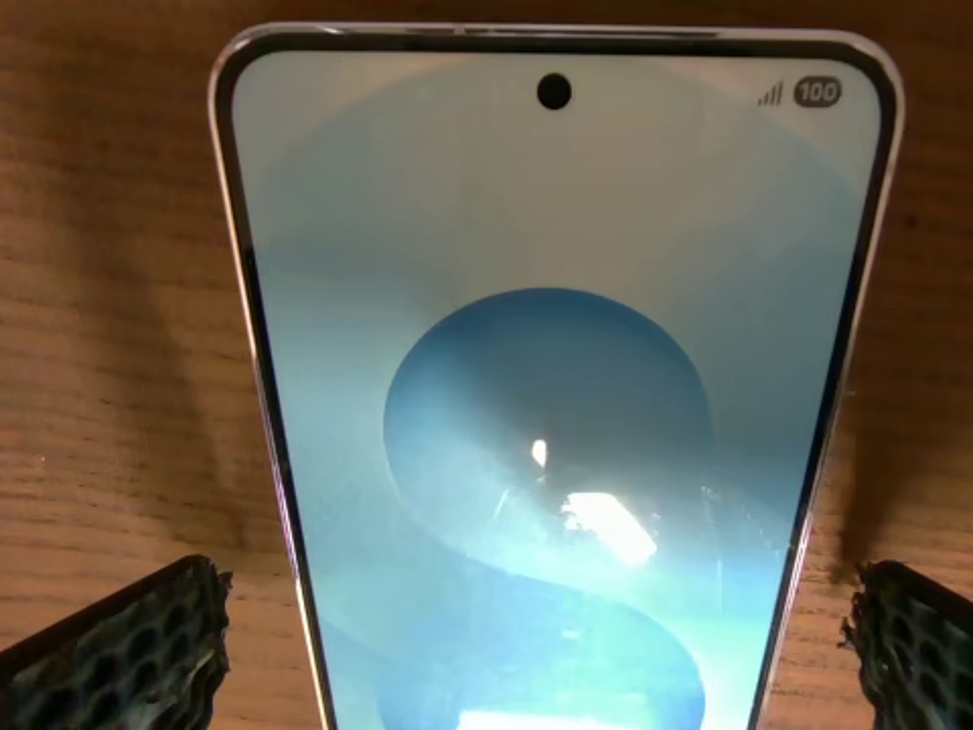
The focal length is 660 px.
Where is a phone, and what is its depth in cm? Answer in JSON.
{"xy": [556, 211], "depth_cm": 7.2}
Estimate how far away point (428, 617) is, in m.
0.10
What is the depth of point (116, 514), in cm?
9.6
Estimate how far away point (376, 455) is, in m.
0.08
